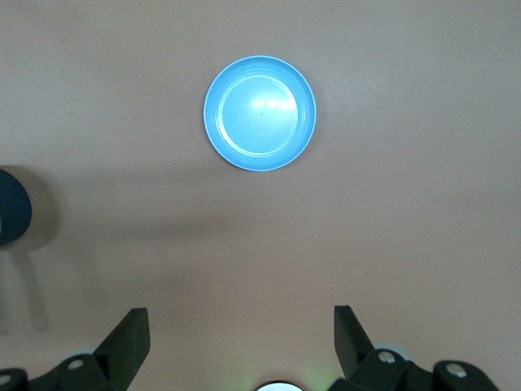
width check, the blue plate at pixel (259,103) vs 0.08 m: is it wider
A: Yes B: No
A: Yes
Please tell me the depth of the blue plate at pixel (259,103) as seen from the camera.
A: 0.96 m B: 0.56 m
B: 0.56 m
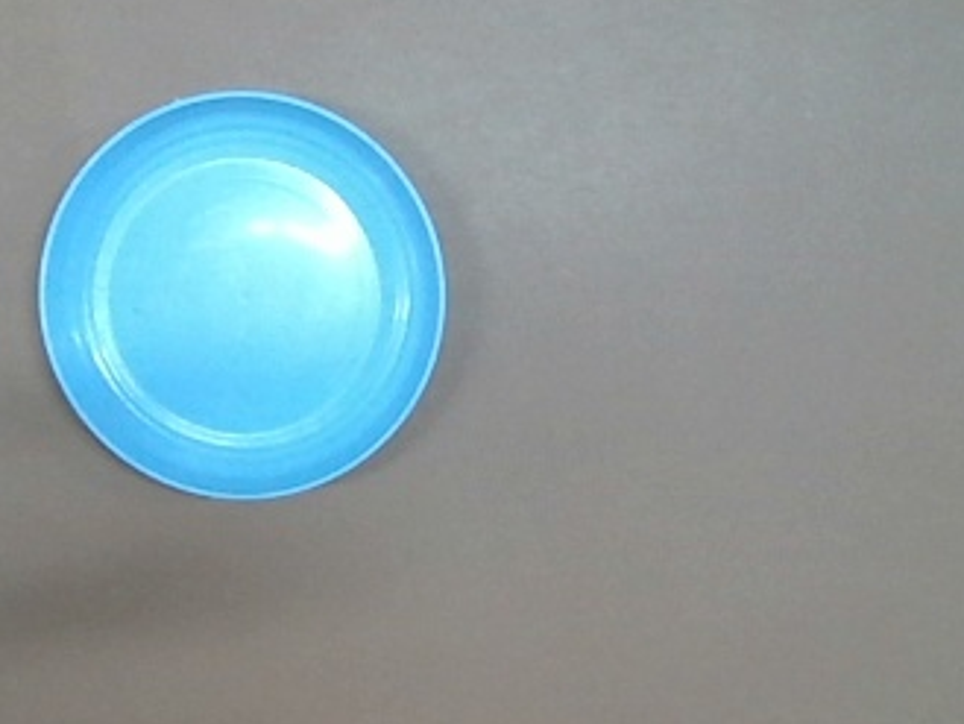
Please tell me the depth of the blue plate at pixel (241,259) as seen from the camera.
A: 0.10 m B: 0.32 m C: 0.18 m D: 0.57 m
D: 0.57 m
